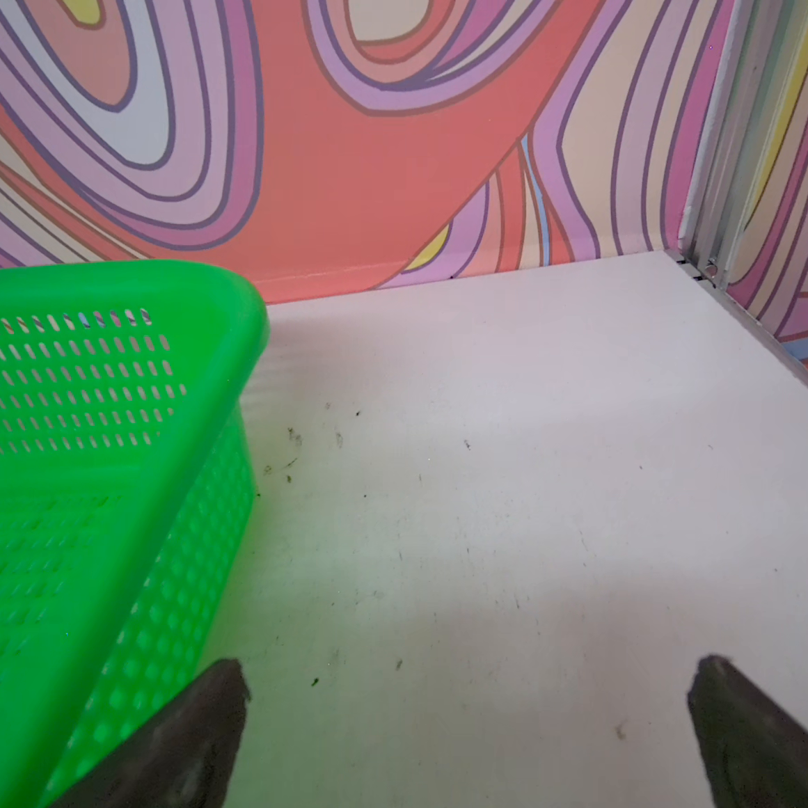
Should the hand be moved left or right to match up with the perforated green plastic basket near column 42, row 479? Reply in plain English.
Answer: I'm going with left.
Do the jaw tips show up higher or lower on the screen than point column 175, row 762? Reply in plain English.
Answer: The jaw tips are higher in the photo.
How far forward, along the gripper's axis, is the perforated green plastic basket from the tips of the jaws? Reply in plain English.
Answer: Around 143 mm to go.
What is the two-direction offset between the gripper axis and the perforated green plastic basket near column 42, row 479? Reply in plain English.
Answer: Go 218 mm left and 50 mm down.
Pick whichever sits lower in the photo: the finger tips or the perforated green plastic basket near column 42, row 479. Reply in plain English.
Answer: The finger tips are lower in the photo.
